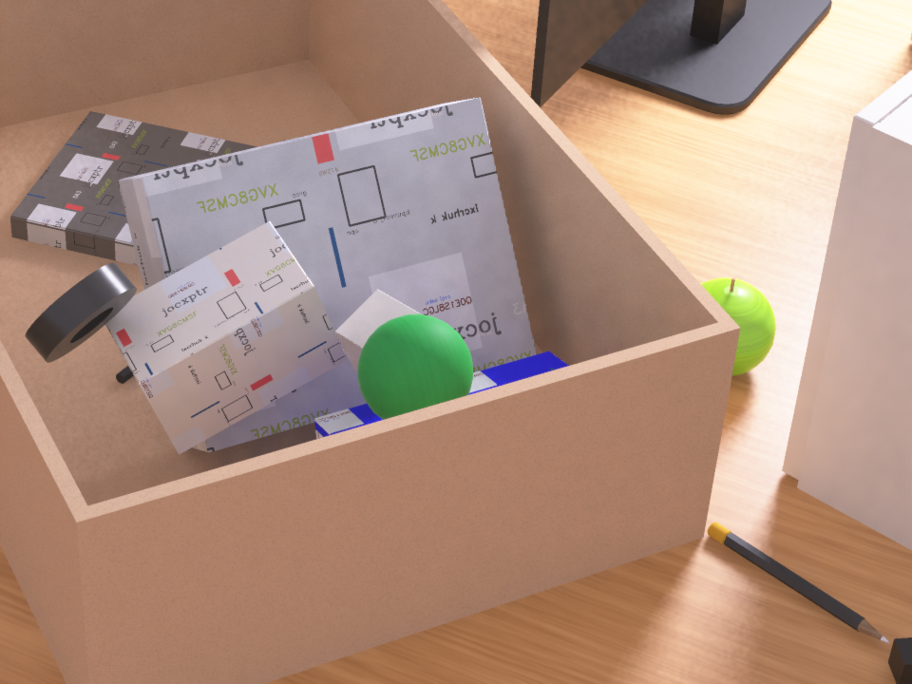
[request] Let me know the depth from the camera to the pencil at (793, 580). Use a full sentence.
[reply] The pencil at (793, 580) has a depth from the camera of 135 centimeters.
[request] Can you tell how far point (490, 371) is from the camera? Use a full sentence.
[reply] From the lens, point (490, 371) is about 136 centimeters away.
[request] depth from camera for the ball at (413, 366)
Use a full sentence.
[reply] The distance between the camera and the ball at (413, 366) comes out to 125 centimeters.
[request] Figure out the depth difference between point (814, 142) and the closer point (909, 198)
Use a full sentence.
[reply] In this image, point (814, 142) is behind point (909, 198) by roughly 48 centimeters.
